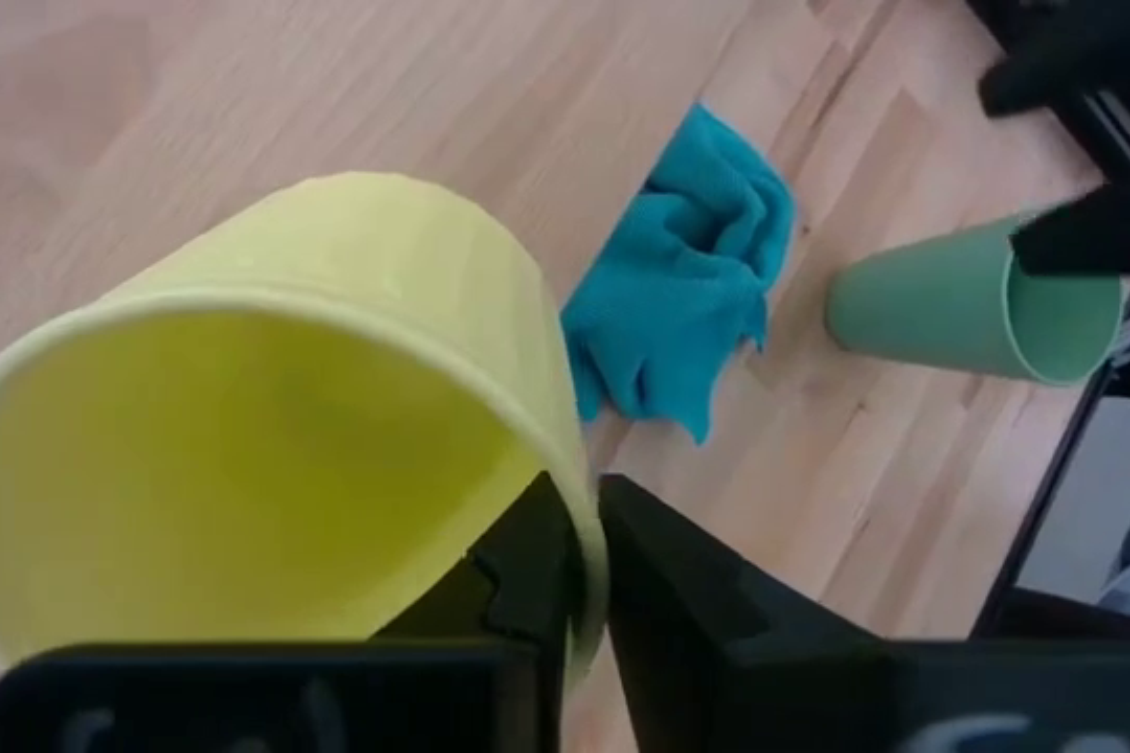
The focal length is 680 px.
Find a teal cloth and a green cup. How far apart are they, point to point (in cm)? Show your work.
Teal cloth: pixel (664, 312), depth ≈ 31.2 cm
Green cup: pixel (938, 304), depth ≈ 33.8 cm
Difference across the image ≈ 14.4 cm
Depth difference = 33.8 - 31.2 = 2.6 cm
Straight-line distance = √(difference across the image² + depth difference²) = √(14.4² + 2.6²) = 14.6 cm
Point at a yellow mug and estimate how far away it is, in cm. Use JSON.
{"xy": [235, 452], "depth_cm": 13.9}
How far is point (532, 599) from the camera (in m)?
0.065
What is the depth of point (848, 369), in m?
0.430
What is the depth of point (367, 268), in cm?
8.9
